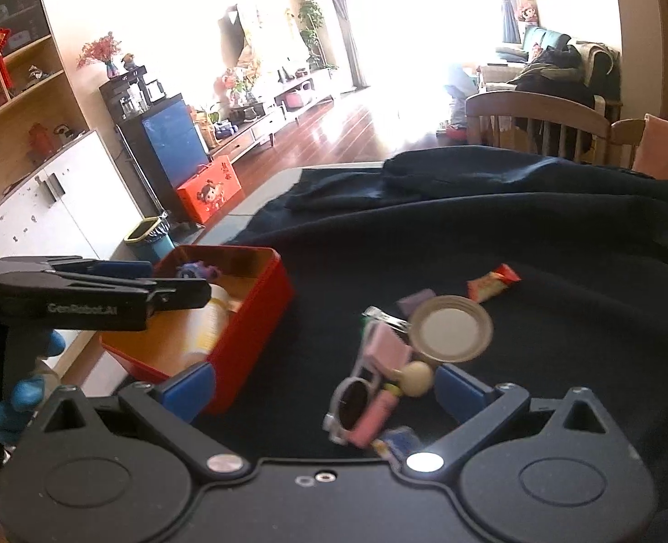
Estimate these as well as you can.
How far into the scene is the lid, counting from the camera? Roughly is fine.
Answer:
29 cm
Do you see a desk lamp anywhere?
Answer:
no
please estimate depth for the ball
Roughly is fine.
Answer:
27 cm
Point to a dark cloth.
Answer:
(539, 231)
